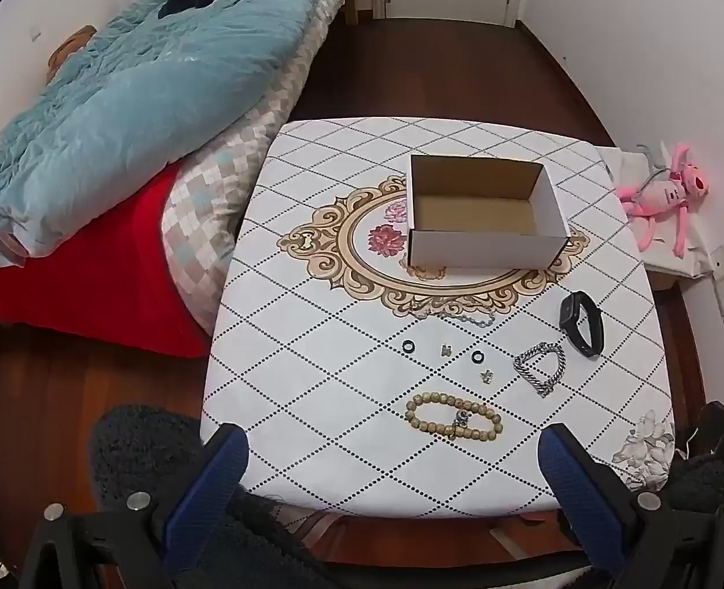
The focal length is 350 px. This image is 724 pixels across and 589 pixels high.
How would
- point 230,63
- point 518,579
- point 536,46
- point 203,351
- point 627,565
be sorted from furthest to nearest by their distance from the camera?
point 536,46 → point 203,351 → point 230,63 → point 518,579 → point 627,565

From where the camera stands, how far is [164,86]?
414mm

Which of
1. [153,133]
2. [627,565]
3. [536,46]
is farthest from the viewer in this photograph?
[536,46]

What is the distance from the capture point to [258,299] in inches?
15.85

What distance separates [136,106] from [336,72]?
1.306m

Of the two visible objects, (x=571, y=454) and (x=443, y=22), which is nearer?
(x=571, y=454)

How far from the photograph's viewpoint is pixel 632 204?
0.709 meters

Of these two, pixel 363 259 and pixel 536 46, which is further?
pixel 536 46

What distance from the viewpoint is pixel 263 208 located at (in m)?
0.466

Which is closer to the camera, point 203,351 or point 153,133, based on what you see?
point 153,133

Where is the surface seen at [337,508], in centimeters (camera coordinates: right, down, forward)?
(-2.7, 20.4, 29.5)

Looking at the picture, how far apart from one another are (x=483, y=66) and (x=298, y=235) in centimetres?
159.0

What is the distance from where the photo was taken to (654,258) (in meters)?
0.649

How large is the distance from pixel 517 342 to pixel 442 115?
114.9cm

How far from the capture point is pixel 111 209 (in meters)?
0.418

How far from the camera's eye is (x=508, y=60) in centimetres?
146.0

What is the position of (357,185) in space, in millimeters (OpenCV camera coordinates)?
(-8, -150, 471)

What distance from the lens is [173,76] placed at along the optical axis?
423 mm

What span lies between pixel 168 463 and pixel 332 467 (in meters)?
0.158

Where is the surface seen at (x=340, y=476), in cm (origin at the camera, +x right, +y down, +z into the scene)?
(-2.3, 17.4, 30.8)

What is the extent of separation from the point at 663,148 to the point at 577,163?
61.5 centimetres

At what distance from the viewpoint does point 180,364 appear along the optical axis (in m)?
0.851

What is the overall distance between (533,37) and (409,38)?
2.513 feet
